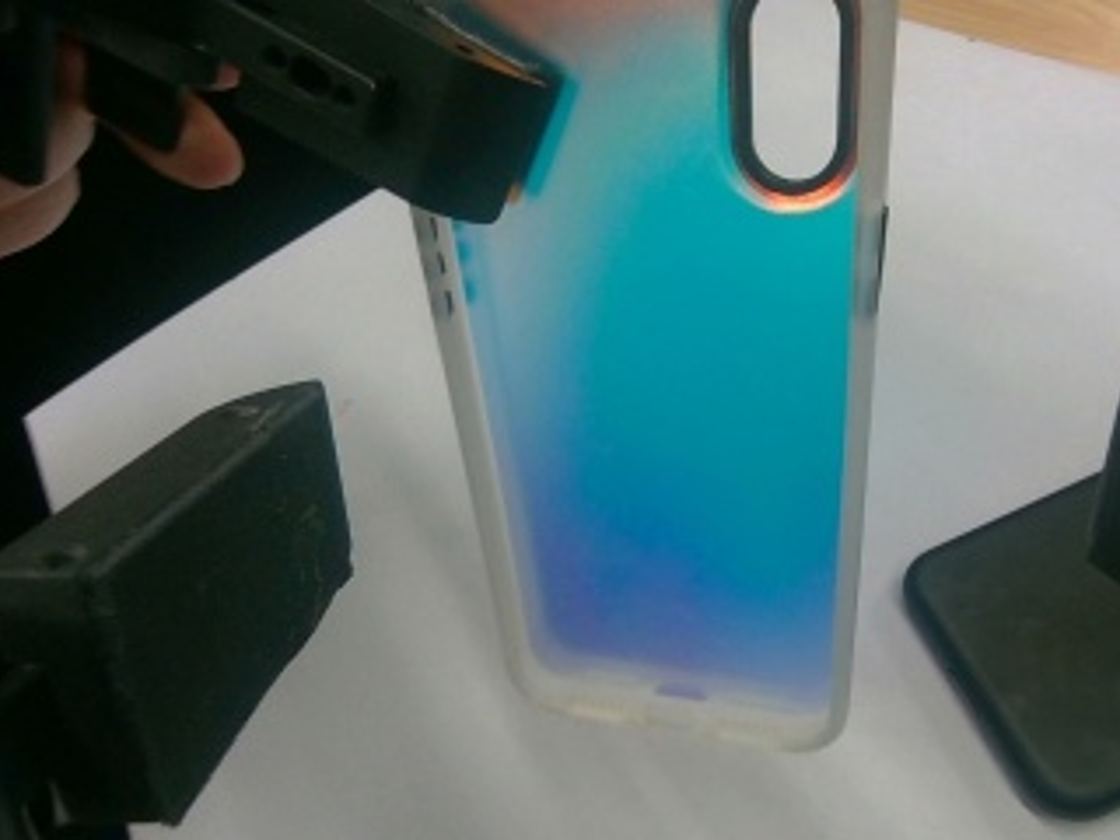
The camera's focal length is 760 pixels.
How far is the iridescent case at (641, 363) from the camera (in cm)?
13.3
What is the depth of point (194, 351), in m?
0.398
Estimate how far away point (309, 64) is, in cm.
10.4
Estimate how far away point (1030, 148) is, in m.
0.338
